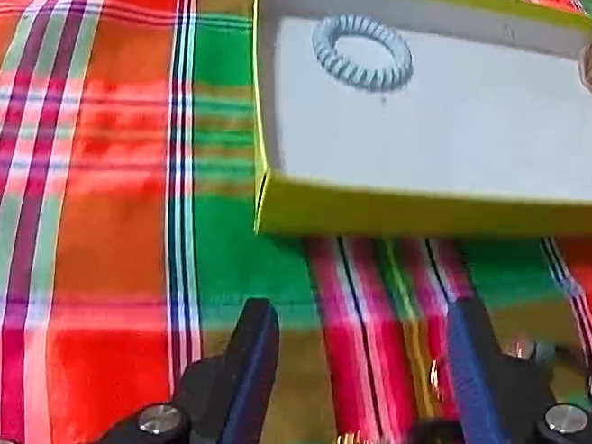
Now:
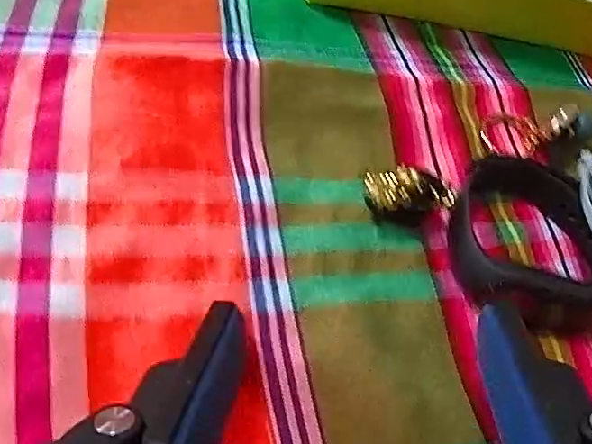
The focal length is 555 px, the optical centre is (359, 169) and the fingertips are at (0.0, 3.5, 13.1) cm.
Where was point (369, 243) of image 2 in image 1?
out of view
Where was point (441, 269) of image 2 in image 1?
out of view
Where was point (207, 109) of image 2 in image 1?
[154, 388]
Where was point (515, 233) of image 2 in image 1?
out of view
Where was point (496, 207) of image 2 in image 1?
out of view
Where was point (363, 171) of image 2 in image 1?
out of view
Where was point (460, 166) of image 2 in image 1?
[403, 421]
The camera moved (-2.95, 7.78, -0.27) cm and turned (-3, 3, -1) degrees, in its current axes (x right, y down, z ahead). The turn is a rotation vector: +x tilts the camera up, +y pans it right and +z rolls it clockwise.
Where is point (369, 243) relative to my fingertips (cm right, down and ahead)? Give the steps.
Same point in image 1: out of view, so can't triangulate
Depth ≈ 15.4 cm
Right of the camera = (x − centre x) × depth ÷ focal length = (369 − 359) × 15.4 ÷ 555 = 0.3 cm
Down from the camera = (y − centre y) × depth ÷ focal length = (243 − 169) × 15.4 ÷ 555 = 2.1 cm
Offset = (right, down, depth) − fingertips = (0.3, 2.1, 15.4) − (0.0, 3.5, 13.1) = (0.3, -1.4, 2.3) cm
Would closing now pinch that exact spot? no
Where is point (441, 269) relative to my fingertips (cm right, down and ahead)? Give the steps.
Same point in image 1: out of view, so can't triangulate
Depth ≈ 15.7 cm
Right of the camera = (x − centre x) × depth ÷ focal length = (441 − 359) × 15.7 ÷ 555 = 2.3 cm
Down from the camera = (y − centre y) × depth ÷ focal length = (269 − 169) × 15.7 ÷ 555 = 2.8 cm
Offset = (right, down, depth) − fingertips = (2.3, 2.8, 15.7) − (0.0, 3.5, 13.1) = (2.3, -0.7, 2.6) cm
Would closing now pinch that exact spot? no
